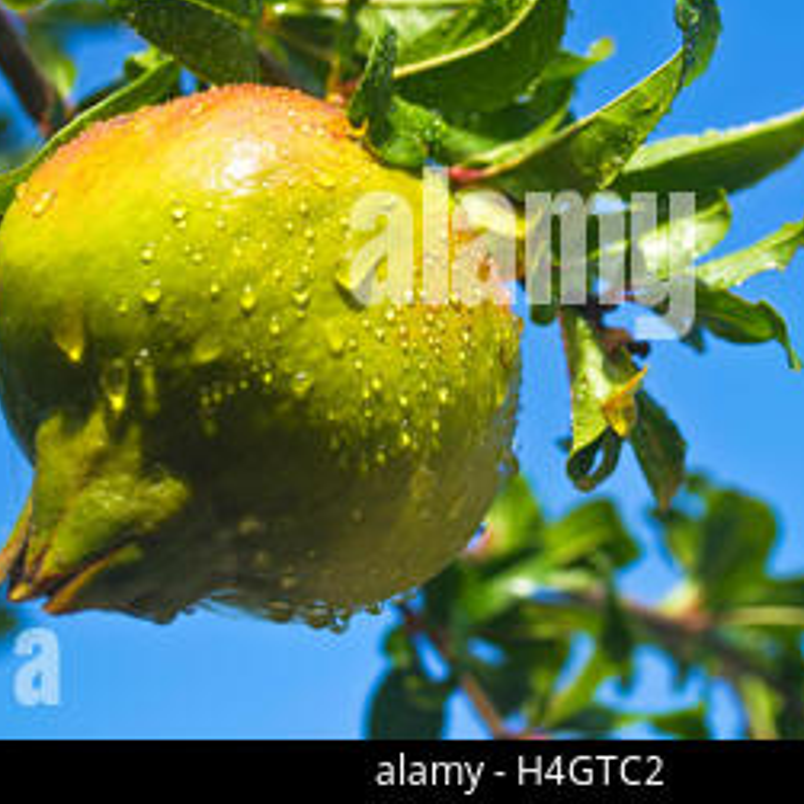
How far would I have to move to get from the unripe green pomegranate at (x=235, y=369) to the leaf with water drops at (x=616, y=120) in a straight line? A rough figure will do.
Straight-line distance, the unripe green pomegranate at (x=235, y=369) to the leaf with water drops at (x=616, y=120): 0.07 m.

